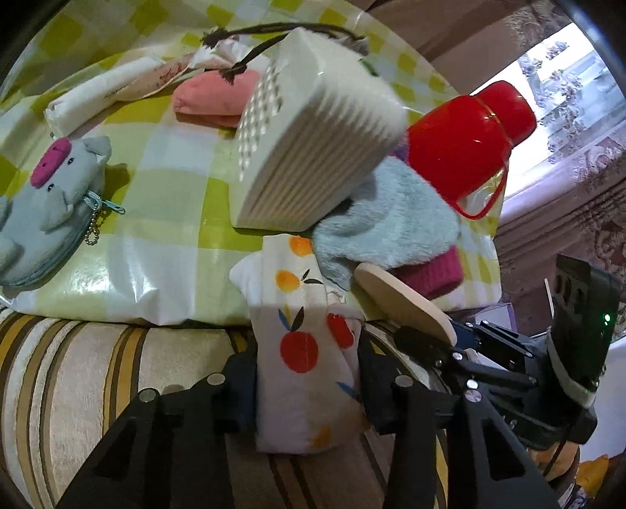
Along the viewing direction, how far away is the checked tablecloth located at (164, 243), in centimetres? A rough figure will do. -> around 13 centimetres
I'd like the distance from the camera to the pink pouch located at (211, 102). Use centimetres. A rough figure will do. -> around 16 centimetres
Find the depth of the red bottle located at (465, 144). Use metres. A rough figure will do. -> around 0.23 metres
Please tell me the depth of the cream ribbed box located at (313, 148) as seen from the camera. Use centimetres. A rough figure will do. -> around 11 centimetres
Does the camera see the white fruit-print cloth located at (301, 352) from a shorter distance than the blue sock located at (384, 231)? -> yep
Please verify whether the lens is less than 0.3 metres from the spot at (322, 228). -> yep
